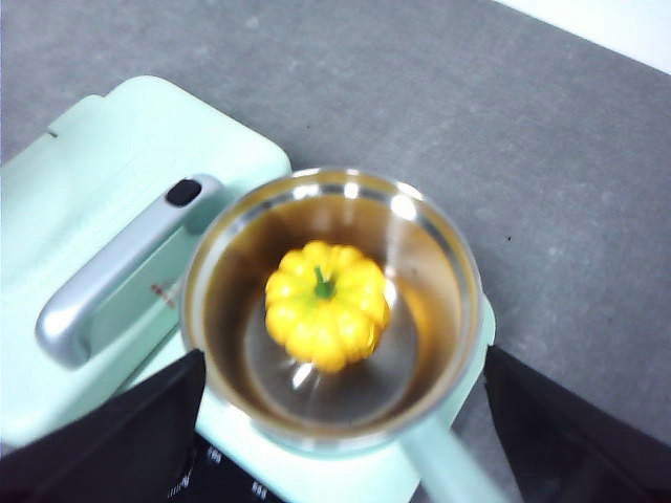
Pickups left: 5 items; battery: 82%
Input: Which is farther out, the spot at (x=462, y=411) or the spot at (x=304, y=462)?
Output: spot at (x=462, y=411)
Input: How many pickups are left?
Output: There are 5 items left to pick up.
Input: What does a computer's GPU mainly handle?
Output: Graphics and parallel computation
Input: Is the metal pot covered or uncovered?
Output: The pot is uncovered.
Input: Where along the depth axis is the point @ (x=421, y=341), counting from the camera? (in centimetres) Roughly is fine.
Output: 29
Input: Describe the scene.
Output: A shiny metal pot with a pale green handle holds a yellow pumpkin-shaped object with a green stem. Pale mint-green items, one with a grey handle, sit around it on a dark grey surface. Dark gripper parts are visible at the lower edges.
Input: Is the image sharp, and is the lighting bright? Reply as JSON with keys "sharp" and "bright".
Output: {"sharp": false, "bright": true}
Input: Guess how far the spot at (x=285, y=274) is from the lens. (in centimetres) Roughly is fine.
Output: 29
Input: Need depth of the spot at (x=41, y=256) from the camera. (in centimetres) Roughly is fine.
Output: 31
